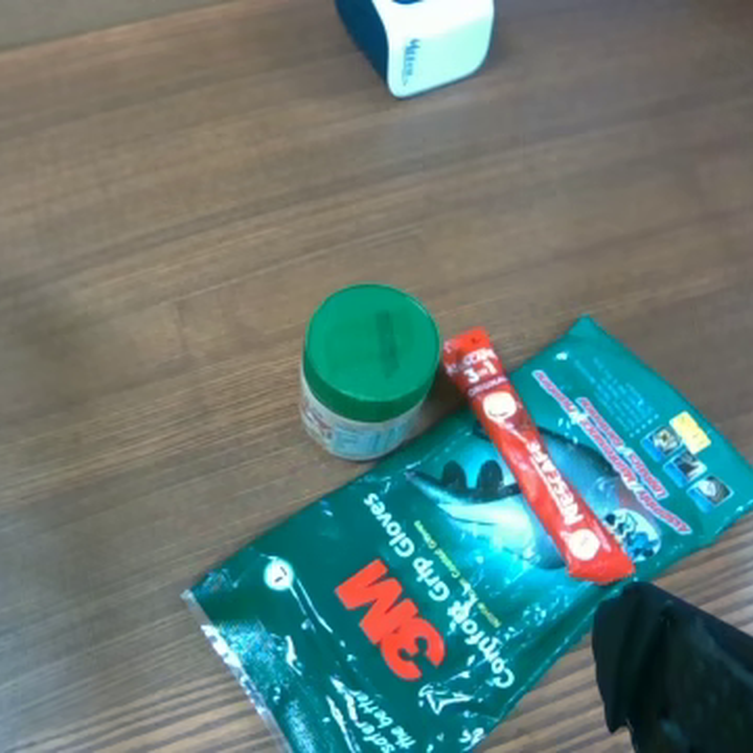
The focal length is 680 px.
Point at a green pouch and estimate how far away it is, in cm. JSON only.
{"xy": [398, 609], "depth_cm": 33.5}
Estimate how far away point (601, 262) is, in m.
0.450
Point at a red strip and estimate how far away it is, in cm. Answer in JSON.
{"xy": [597, 561], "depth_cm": 34.2}
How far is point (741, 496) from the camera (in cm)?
36.3
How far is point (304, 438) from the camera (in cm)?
39.4
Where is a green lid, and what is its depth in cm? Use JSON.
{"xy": [369, 352], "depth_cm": 32.4}
